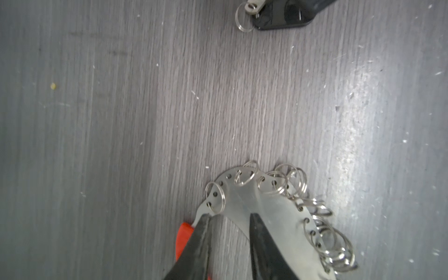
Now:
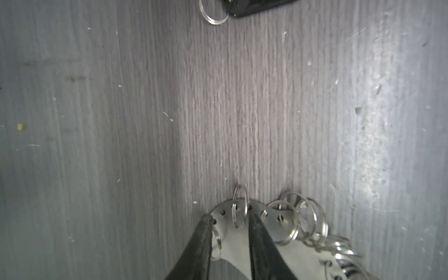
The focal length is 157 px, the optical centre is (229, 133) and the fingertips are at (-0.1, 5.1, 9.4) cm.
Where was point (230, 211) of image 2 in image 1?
[235, 175]
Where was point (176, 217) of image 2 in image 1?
[188, 179]
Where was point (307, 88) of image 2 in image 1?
[304, 88]
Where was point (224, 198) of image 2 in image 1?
[232, 165]
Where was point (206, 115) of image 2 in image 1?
[227, 97]
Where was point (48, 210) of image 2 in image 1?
[64, 165]
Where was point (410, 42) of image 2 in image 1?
[373, 67]
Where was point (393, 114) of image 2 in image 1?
[360, 114]
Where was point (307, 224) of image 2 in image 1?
[295, 190]
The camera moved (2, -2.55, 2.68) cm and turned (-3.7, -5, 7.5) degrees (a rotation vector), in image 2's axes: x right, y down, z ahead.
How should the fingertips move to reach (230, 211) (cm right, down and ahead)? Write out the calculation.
Match in image 1: (235, 175)
Lens distortion: small
Without the rotation = (235, 175) rotated by (3.7, 5, -7.5) degrees = (253, 163)
Parallax in y = 163 - 211 = -48 px
Pixels from centre = 163 - 133 = 30 px
Depth = (focal length * move down - pixels from centre * move ahead) / parallax = (157 * (-2.55) - 30 * 2.68) / (-48) = (-400.35 - 80.4) / (-48) = -480.75 / (-48) = 10.0 cm
Right of the camera ~ 0.0 cm
Down from the camera ~ 4.6 cm
Offset = (right, down, depth) - fingertips = (0.0, 4.6, 10.0) - (-0.1, 5.1, 9.4) = (0.1, -0.5, 0.6) cm
Between the fingers? maybe
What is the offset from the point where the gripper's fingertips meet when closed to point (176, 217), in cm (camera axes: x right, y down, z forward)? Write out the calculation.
Match in image 1: (188, 179)
Lens distortion: small
Without the rotation = (188, 179) rotated by (3.7, 5, -7.5) degrees = (208, 171)
Parallax in y = 171 - 217 = -46 px
Pixels from centre = 171 - 133 = 38 px
Depth = (focal length * move down - pixels from centre * move ahead) / parallax = (157 * (-2.55) - 38 * 2.68) / (-46) = (-400.35 - 101.84) / (-46) = -502.19 / (-46) = 10.9 cm
Right of the camera ~ -3.7 cm
Down from the camera ~ 5.5 cm
Offset = (right, down, depth) - fingertips = (-3.7, 5.5, 10.9) - (-0.1, 5.1, 9.4) = (-3.6, 0.4, 1.5) cm
Between the fingers? maybe
